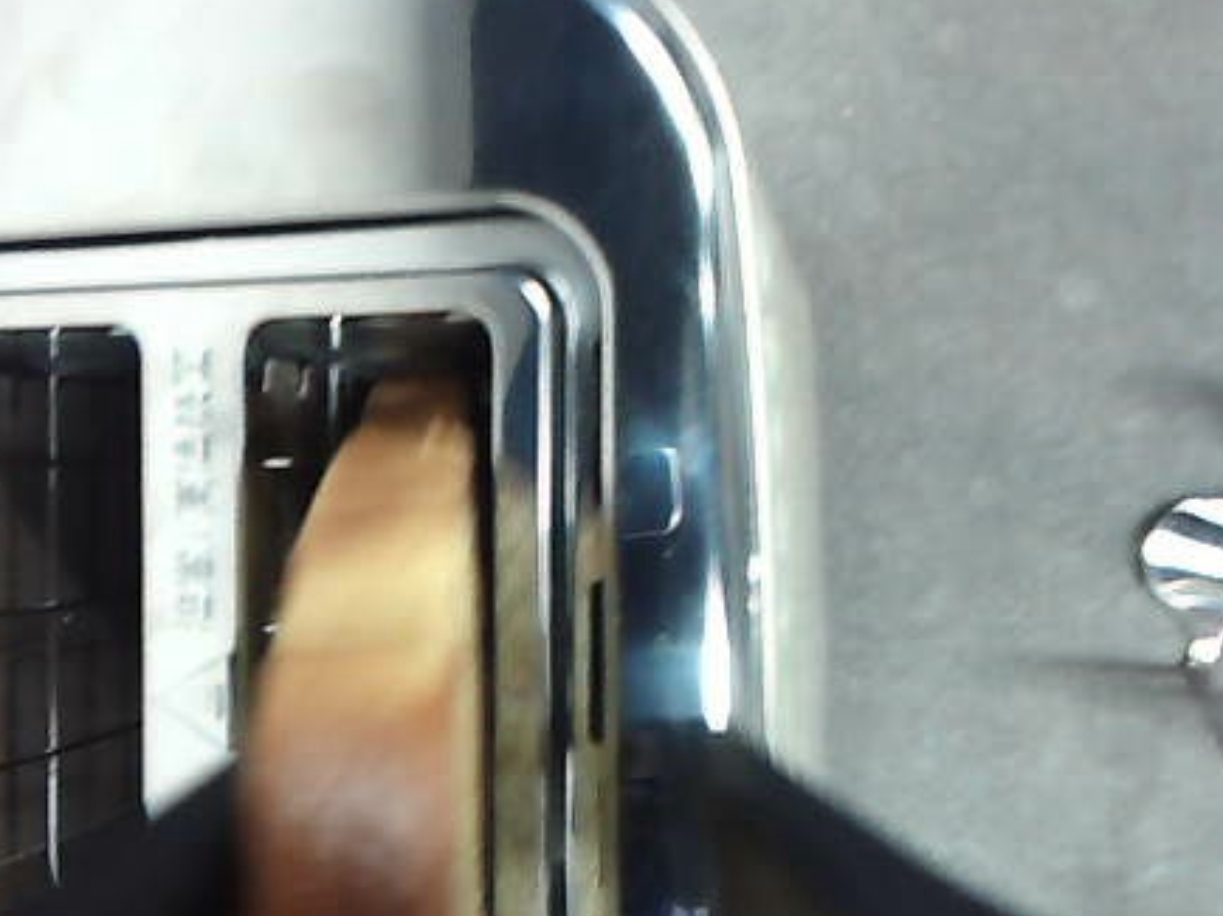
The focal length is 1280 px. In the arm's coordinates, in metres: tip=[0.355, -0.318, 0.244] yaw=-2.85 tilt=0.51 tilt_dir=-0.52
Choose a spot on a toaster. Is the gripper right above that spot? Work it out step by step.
Toaster: pixel (207, 173)
Going straight down, the gripper lands at: (504, 813)
Error right in the image ~ -0.057 m
Error up in the image ~ 0.077 m
Image right, in the arm's axes = (cos(yaw), sin(yaw)) = (cos(-2.85), sin(-2.85)) = (-0.958, -0.287)
Image up, in the arm's axes = (-sin(yaw), cos(yaw)) = (0.287, -0.958)
Move = error right * image right + error up * image up = -0.057 * (-0.958, -0.287) + 0.077 * (0.287, -0.958) = (0.077, -0.057) m
Goal = tip + move = (0.355, -0.318) + (0.077, -0.057) = (0.432, -0.375) m
Length of the move = sqrt(0.077**2 + (-0.057)**2) = 0.096 m
Lined up (within 0.02 m)? 0.096 >= 0.02, so no
